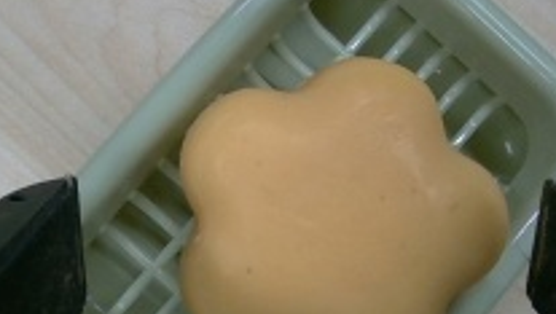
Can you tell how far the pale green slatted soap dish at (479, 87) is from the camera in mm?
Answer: Approx. 145 mm.
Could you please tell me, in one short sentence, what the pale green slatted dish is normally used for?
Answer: It is normally used to hold a bar of soap and let water drain away.
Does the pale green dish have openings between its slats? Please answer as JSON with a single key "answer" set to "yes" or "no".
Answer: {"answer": "yes"}
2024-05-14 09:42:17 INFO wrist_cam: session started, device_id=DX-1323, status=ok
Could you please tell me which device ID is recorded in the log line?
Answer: The device ID is DX-1323.
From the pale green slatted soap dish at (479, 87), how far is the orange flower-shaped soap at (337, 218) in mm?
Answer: Approx. 62 mm.
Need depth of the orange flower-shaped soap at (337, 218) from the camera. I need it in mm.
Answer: Approx. 105 mm.
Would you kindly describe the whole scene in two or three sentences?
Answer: A smooth, orange-yellow, flower-shaped piece that looks like soap rests in a pale green slatted dish. The dish sits at an angle on a light surface with a faint wood grain. Dark gripper fingers show at the left and right edges of the view.
